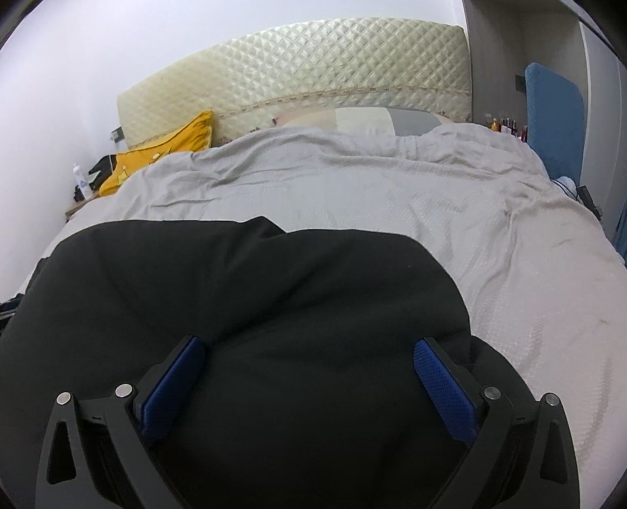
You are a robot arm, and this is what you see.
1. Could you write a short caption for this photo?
Two grippers hold black fabric in front of a bed with a light cover and a padded headboard.
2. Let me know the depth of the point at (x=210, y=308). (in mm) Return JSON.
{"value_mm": 120}
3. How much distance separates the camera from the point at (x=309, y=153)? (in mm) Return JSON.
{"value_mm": 543}
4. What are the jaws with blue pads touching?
A piece of black fabric
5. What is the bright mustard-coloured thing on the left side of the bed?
It is a yellow pillow.
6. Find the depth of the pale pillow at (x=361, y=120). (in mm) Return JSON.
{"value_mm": 677}
